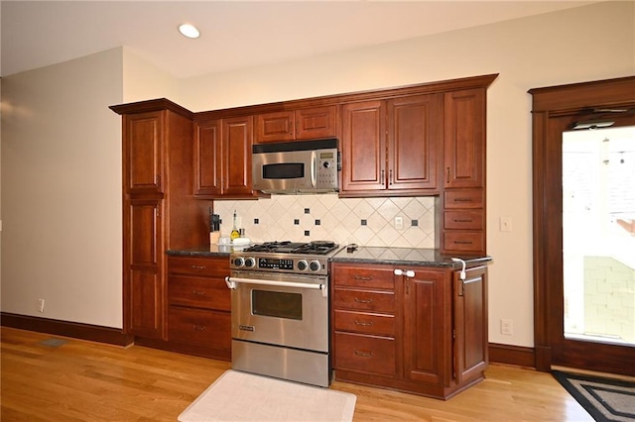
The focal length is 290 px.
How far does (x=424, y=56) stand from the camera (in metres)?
2.73

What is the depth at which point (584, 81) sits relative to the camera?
231 centimetres

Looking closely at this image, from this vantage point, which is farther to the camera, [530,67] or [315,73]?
[315,73]

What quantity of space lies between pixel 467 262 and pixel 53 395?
322 centimetres

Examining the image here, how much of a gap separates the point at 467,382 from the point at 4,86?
19.3ft

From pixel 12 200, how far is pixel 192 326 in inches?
113

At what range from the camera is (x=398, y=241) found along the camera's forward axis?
2.81 m

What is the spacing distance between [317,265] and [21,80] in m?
4.22

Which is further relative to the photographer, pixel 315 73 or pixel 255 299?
pixel 315 73

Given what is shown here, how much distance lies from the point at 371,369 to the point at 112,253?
275cm

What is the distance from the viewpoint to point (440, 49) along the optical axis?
269cm

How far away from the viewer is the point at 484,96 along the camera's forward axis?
7.59 feet

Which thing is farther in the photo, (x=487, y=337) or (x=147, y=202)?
(x=147, y=202)

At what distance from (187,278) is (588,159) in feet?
12.2

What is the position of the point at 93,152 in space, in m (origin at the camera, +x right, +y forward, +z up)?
(-2.38, 3.04, 0.63)

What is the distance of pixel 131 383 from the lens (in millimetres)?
2262

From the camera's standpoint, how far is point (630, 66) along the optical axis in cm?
224

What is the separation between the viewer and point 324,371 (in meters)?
2.22

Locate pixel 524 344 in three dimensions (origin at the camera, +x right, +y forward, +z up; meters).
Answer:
(1.77, 2.44, -1.14)

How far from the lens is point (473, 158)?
2350mm

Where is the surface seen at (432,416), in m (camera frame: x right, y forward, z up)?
(0.76, 1.89, -1.36)
